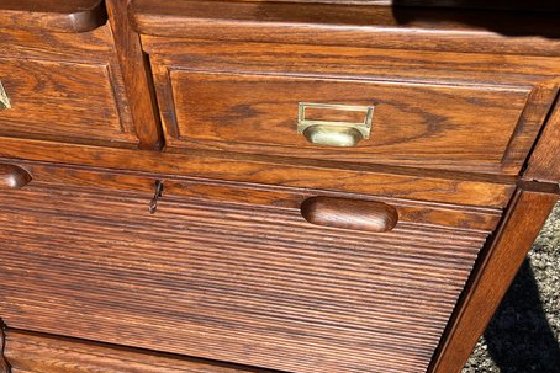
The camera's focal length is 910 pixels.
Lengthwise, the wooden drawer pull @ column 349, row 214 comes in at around 11 cm.
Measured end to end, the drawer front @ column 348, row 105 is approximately 38 cm.
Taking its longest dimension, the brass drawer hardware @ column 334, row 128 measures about 7 cm.
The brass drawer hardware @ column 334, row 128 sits 92 cm from the camera.
